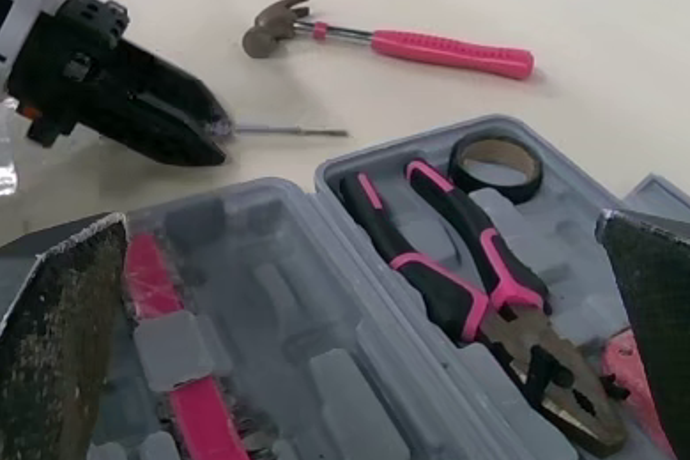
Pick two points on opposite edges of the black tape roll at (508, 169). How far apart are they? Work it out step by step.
Real span ≈ 4.3 cm
Edges: (451, 155), (542, 178)
Span in pixels = sqrt((542 - 451)^2 + (178 - 155)^2) = 94 px
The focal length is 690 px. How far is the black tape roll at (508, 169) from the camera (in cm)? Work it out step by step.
Distance from the camera = focal length * real span / span in pixels = 690 * 4.3 / 94 = 31.6 cm
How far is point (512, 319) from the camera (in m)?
0.256
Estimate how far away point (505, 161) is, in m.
0.340
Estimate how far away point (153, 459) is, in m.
0.213
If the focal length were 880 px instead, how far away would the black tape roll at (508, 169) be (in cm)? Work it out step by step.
Distance from the camera = focal length * real span / span in pixels = 880 * 4.3 / 94 = 40.3 cm
